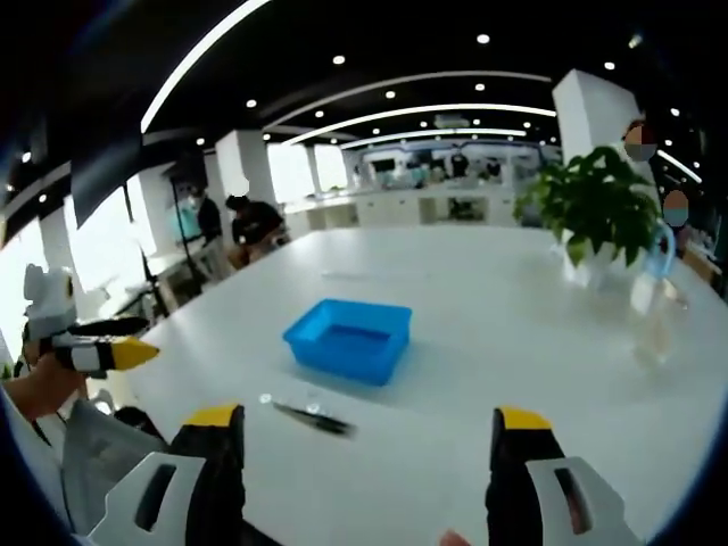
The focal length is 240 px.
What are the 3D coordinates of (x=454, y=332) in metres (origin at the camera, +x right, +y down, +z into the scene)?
(0.146, 0.071, 0.382)

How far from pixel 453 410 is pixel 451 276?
0.38 meters

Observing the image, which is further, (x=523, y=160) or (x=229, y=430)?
(x=523, y=160)

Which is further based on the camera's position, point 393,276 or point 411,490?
point 393,276

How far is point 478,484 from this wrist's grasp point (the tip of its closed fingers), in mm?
166

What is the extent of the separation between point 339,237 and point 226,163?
10.549 ft

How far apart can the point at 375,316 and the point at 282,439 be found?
236mm

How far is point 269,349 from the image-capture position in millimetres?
407

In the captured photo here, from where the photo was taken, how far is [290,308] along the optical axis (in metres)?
0.54

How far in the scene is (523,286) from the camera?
475 millimetres

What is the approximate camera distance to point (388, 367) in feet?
1.02

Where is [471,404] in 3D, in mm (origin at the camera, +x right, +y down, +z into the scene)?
(127, 139, 252)

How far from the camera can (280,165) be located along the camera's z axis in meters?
4.38

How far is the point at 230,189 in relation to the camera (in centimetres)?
308.8

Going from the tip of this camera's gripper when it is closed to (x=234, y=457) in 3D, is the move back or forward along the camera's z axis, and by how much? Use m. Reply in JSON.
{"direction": "back", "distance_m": 0.064}

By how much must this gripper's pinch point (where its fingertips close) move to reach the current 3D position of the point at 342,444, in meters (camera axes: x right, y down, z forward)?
(-0.031, 0.111, 0.106)

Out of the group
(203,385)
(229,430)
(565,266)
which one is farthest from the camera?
(565,266)

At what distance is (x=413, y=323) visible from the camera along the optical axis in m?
0.43

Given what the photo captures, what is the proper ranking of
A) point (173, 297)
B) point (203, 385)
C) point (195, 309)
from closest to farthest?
point (203, 385), point (195, 309), point (173, 297)

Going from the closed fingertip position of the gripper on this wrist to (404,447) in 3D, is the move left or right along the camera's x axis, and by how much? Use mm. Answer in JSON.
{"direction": "right", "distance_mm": 36}

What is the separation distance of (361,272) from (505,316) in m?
0.40

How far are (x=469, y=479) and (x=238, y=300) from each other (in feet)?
2.20

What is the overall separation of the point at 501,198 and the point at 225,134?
3.94 metres

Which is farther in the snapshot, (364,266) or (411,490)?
(364,266)

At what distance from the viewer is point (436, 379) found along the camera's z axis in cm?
30.1

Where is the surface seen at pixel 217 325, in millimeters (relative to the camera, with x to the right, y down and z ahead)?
(-364, 87, 507)

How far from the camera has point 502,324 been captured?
376mm
